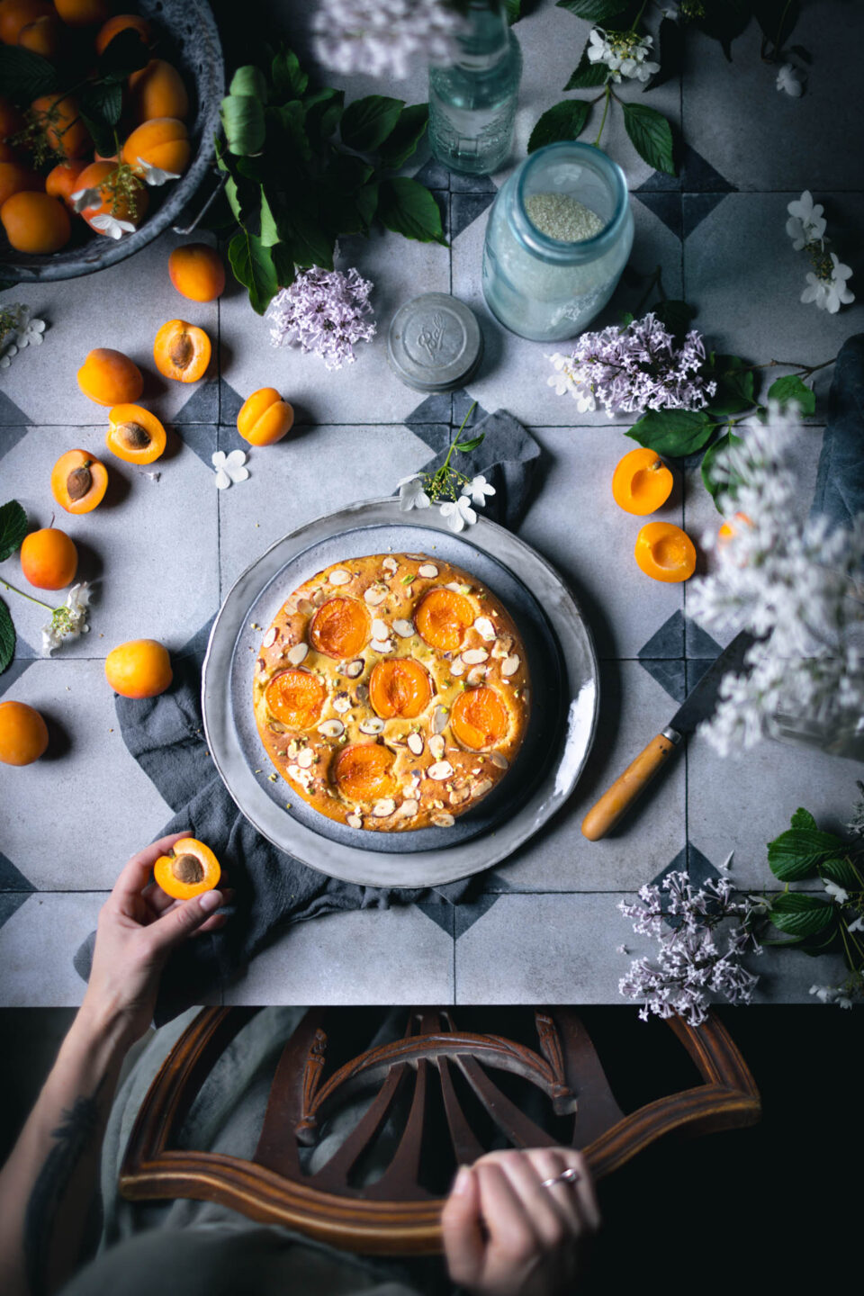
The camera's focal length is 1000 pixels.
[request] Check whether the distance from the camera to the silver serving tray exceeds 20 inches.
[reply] Yes.
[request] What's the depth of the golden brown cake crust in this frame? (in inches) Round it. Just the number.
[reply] 29
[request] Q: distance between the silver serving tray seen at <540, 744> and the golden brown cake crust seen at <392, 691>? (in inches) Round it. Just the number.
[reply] 5
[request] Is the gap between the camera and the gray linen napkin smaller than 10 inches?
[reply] No.
